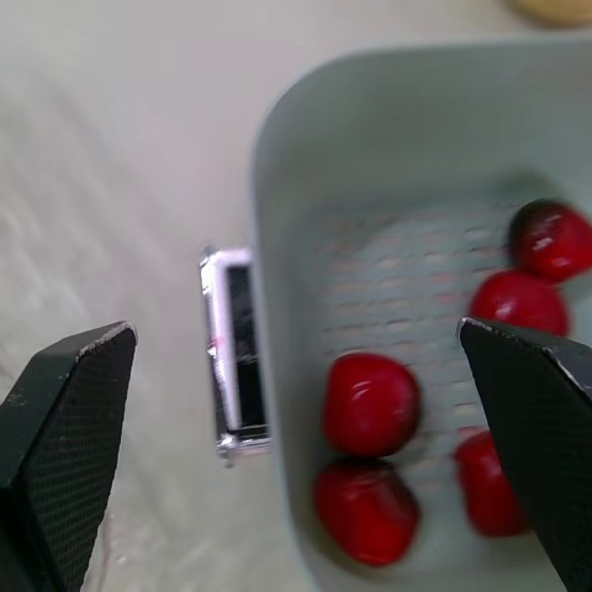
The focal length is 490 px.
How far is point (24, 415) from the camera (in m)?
0.063
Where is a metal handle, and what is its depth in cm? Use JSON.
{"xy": [223, 333], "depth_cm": 11.0}
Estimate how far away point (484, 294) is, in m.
0.166
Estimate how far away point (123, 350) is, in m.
0.097
